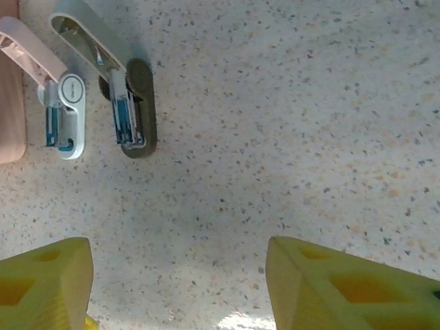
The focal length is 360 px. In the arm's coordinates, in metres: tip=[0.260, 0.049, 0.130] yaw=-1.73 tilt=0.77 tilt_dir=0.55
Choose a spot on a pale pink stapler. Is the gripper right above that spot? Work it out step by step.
Pale pink stapler: pixel (58, 105)
Going straight down, the gripper lands at: (299, 201)
Gap right in the picture ≈ -0.169 m
Gap up in the picture ≈ 0.064 m
Picture right, in the arm's axes = (cos(yaw), sin(yaw)) = (cos(-1.73), sin(-1.73)) = (-0.159, -0.987)
Picture up, in the arm's axes = (-sin(yaw), cos(yaw)) = (0.987, -0.159)
Move = gap right × picture right + gap up × picture up = -0.169 × (-0.159, -0.987) + 0.064 × (0.987, -0.159) = (0.090, 0.157) m
Target = tip + move = (0.260, 0.049) + (0.090, 0.157) = (0.350, 0.206) m
Length of the move = √(0.090² + 0.157²) = 0.181 m
Lined up (within 0.02 m)? 0.181 ≥ 0.02, so no
